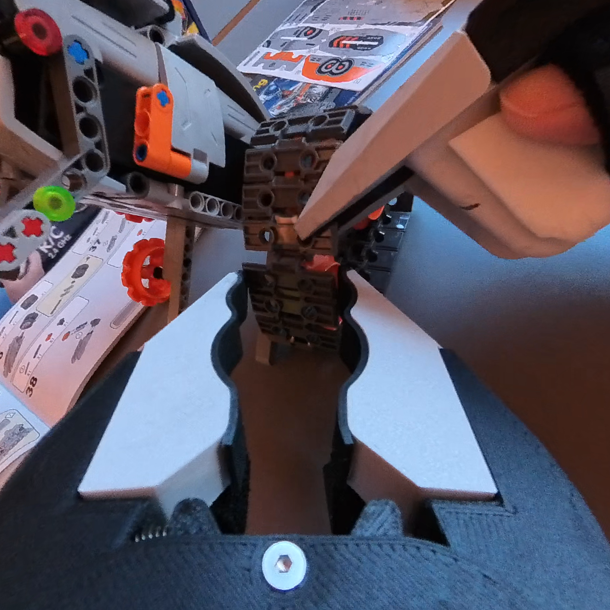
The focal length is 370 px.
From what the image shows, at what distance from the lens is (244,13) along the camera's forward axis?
1.399 ft

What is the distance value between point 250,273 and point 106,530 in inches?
3.79

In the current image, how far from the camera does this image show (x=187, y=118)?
0.12 metres

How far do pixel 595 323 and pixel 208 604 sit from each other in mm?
159

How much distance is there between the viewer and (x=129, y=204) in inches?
4.90

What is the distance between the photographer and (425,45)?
268 millimetres

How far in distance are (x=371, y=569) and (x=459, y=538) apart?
0.054ft

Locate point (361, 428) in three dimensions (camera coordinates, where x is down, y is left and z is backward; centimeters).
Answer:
(2.4, -1.1, -7.3)

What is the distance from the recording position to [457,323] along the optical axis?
6.35 inches

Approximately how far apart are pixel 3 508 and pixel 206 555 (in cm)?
3.7

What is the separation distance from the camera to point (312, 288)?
13.3 cm

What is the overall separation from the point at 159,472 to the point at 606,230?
189 millimetres

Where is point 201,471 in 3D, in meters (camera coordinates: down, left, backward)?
(0.031, 0.019, -0.067)

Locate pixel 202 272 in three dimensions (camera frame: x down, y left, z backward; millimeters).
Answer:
(-21, 67, -235)

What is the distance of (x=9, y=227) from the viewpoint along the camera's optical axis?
0.258 feet

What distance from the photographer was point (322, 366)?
6.82 inches

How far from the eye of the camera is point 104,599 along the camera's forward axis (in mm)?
46
